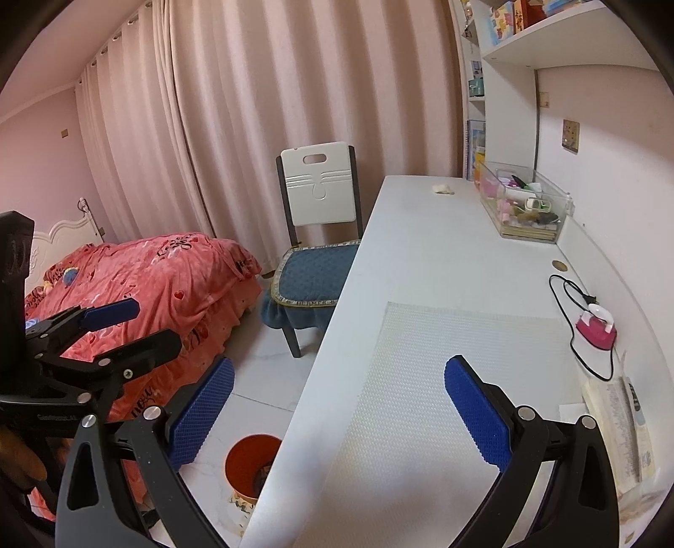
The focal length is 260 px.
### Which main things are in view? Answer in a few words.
Desk, chair, bed, curtains, bin, clear container, shelves, gripper

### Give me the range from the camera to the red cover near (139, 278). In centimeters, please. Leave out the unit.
102.0

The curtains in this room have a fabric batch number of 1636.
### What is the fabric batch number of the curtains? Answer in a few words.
1636

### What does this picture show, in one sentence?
It shows a bedroom with a long white desk, a chair, a bed and closed curtains, seen past black gripper jaws with blue pads.

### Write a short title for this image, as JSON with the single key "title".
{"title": "Bedroom with a White Desk"}

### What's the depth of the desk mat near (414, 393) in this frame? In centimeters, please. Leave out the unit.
31.4

